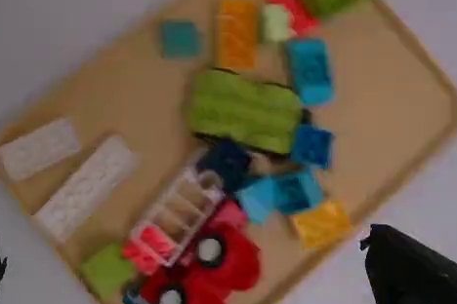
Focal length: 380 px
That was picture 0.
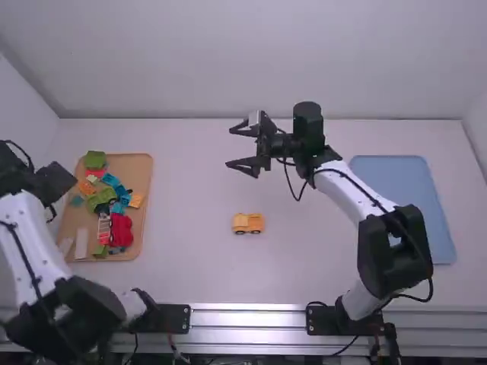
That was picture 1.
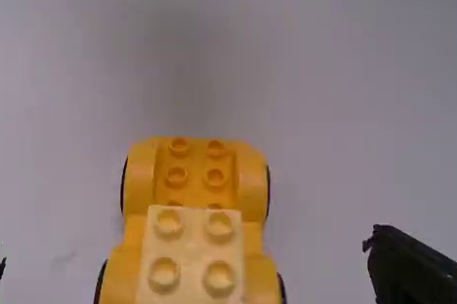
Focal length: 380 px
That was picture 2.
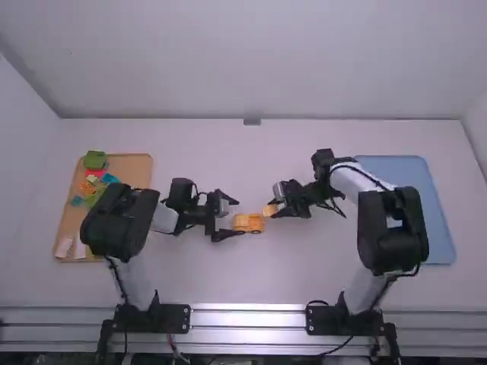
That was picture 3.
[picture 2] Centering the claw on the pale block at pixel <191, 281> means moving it 0.2 cm to the right and 2.1 cm down.
